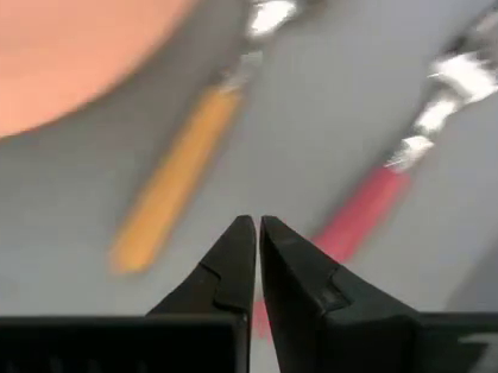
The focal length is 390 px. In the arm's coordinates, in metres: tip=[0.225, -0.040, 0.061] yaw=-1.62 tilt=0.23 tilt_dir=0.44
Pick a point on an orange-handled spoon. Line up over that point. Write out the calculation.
Orange-handled spoon: pixel (182, 174)
Going straight down, the gripper lands at: (267, 186)
Offset right in the picture ≈ -0.039 m
Offset up in the picture ≈ 0.006 m
Picture right, in the arm's axes = (cos(yaw), sin(yaw)) = (cos(-1.62), sin(-1.62)) = (-0.049, -0.999)
Picture up, in the arm's axes = (-sin(yaw), cos(yaw)) = (0.999, -0.049)
Move = offset right × picture right + offset up × picture up = -0.039 × (-0.049, -0.999) + 0.006 × (0.999, -0.049) = (0.008, 0.039) m
New position = tip + move = (0.225, -0.040) + (0.008, 0.039) = (0.233, -0.001) m
Length of the move = √(0.008² + 0.039²) = 0.040 m
Lined up to begin with (within 0.02 m)? 0.040 ≥ 0.02, so no
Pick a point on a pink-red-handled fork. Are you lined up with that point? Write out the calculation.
Pink-red-handled fork: pixel (379, 202)
Going straight down, the gripper lands at: (267, 186)
Offset right in the picture ≈ 0.051 m
Offset up in the picture ≈ -0.006 m
Picture right, in the arm's axes = (cos(yaw), sin(yaw)) = (cos(-1.62), sin(-1.62)) = (-0.049, -0.999)
Picture up, in the arm's axes = (-sin(yaw), cos(yaw)) = (0.999, -0.049)
Move = offset right × picture right + offset up × picture up = 0.051 × (-0.049, -0.999) + (-0.006) × (0.999, -0.049) = (-0.008, -0.051) m
New position = tip + move = (0.225, -0.040) + (-0.008, -0.051) = (0.217, -0.091) m
Length of the move = √((-0.008)² + (-0.051)²) = 0.052 m
Lined up (within 0.02 m)? 0.052 ≥ 0.02, so no
